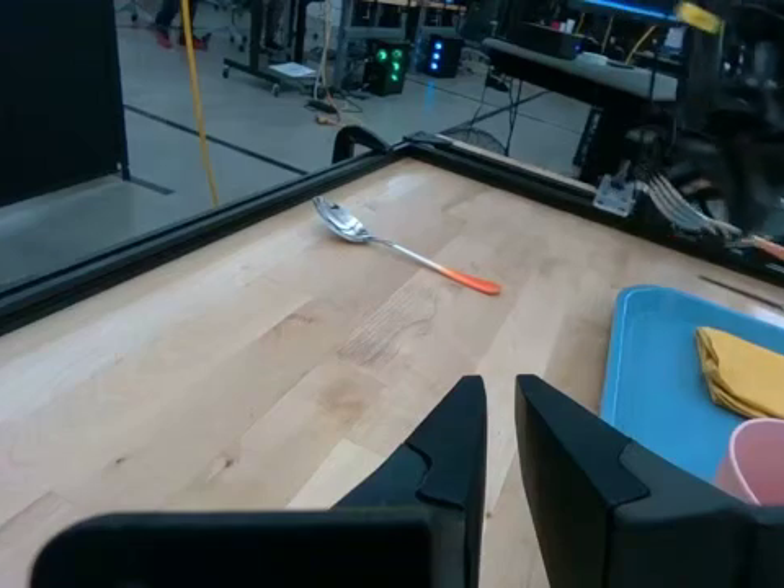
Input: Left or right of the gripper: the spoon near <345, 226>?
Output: left
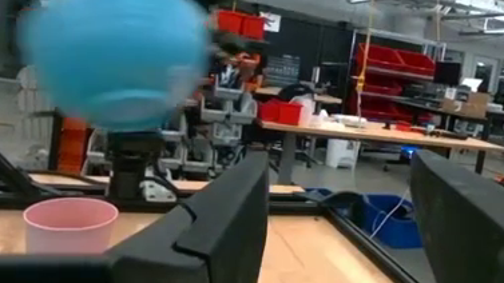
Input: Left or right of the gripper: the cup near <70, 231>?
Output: left
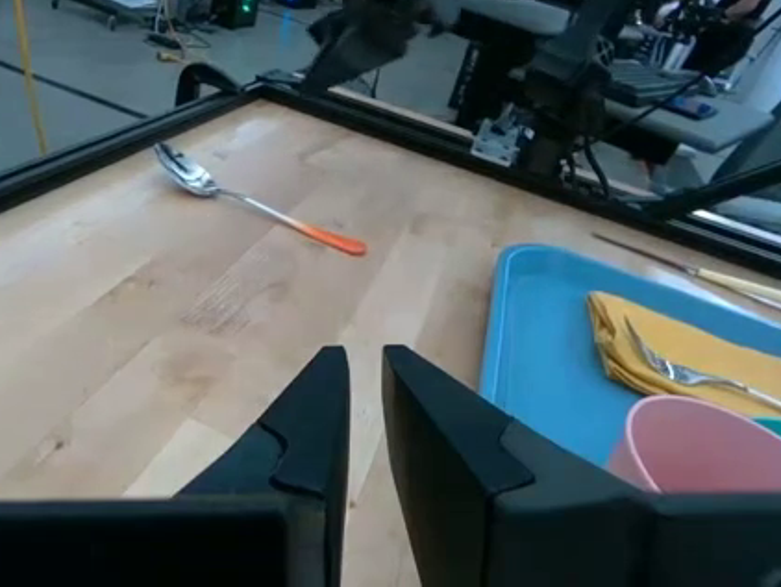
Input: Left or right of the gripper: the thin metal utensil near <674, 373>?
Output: right
